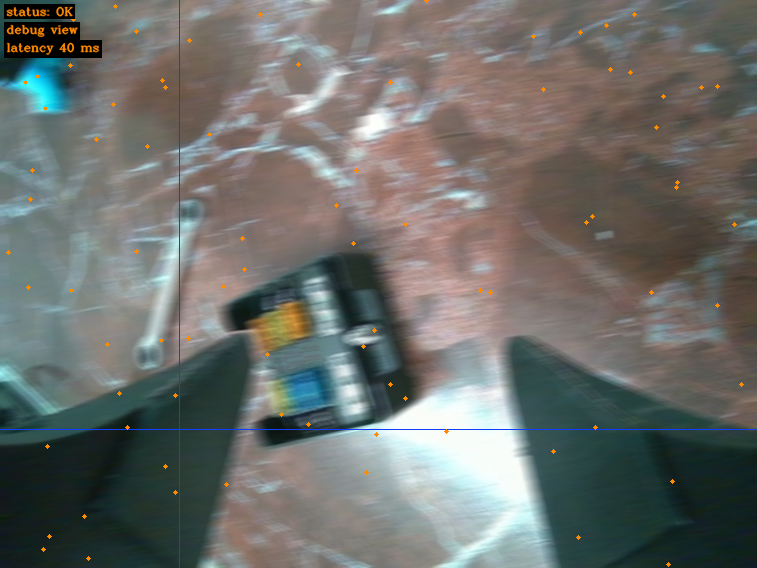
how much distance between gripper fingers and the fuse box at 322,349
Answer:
about 0.090 meters
